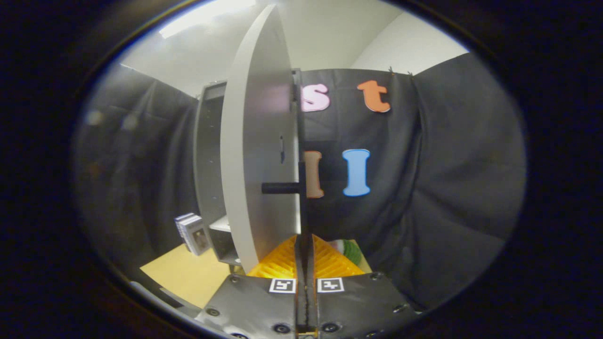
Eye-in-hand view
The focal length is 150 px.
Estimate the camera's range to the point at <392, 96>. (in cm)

The depth of the point at <392, 96> is 74.5 cm.

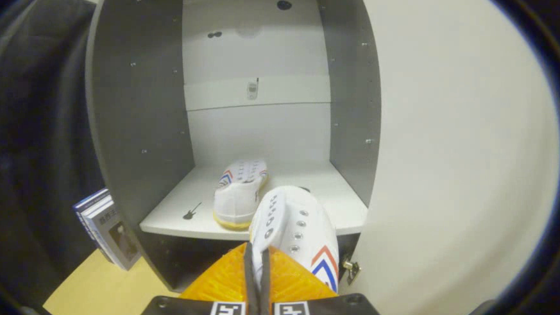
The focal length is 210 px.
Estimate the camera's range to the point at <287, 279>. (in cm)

The depth of the point at <287, 279> is 9.5 cm.

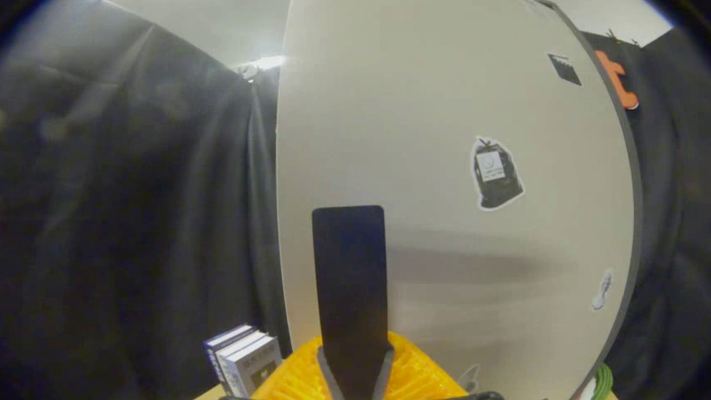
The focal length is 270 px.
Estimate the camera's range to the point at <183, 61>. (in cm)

The depth of the point at <183, 61> is 66.2 cm.

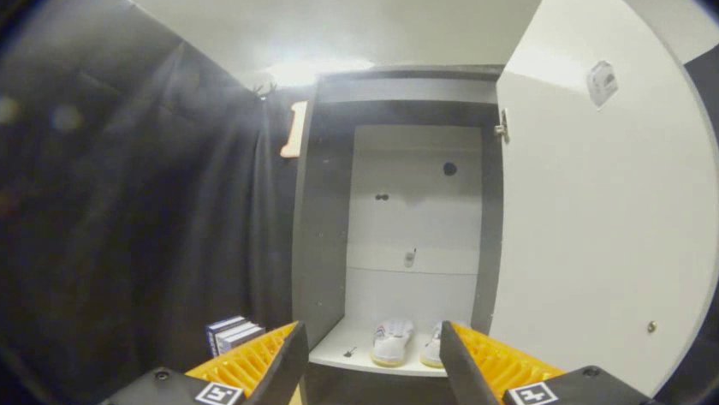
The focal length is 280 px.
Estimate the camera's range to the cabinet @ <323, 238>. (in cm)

The depth of the cabinet @ <323, 238> is 55.7 cm.

